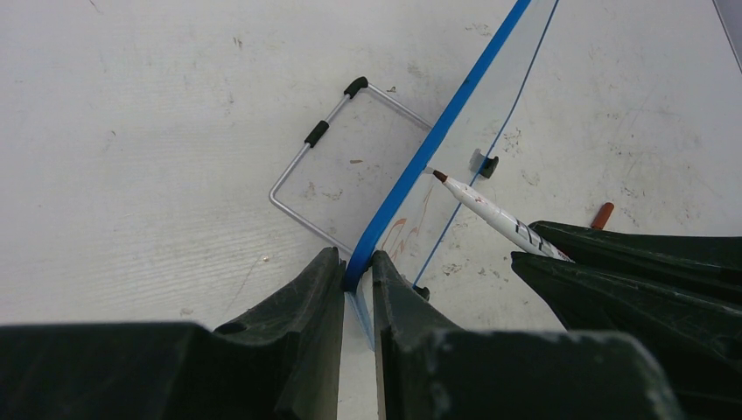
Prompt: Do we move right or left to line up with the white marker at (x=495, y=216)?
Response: Pretty sure it's right.

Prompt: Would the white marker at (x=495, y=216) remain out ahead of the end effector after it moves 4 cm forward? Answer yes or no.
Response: no

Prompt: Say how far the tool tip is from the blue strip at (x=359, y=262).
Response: It measures 18 mm.

